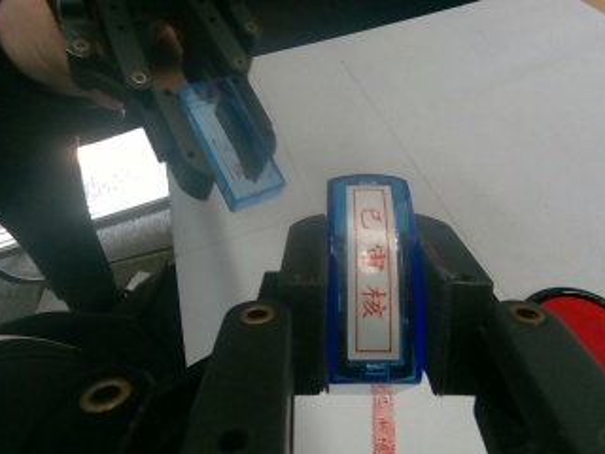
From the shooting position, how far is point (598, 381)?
5.2 cm

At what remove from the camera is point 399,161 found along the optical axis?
33.6 cm

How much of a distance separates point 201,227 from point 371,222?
0.25 meters

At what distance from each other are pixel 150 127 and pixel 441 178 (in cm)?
22.9

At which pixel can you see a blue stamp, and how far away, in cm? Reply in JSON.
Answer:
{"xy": [371, 284], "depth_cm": 8.6}

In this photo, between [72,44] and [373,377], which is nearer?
[373,377]

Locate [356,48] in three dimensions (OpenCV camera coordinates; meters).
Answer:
(0.061, -0.201, 0.458)

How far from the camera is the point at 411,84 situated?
1.312 feet

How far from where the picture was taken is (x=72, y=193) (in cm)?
41.0

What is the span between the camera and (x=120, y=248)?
4.324ft

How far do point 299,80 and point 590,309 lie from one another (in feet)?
1.10

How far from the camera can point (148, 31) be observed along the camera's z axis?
19.1 cm

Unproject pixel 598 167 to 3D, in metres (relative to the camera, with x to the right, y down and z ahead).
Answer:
(0.229, -0.046, 0.301)

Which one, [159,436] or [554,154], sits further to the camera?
[554,154]

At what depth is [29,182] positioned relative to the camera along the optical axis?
373mm

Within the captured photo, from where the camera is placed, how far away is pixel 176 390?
66 mm

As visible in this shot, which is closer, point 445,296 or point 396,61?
point 445,296

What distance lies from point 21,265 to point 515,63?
1.45 m
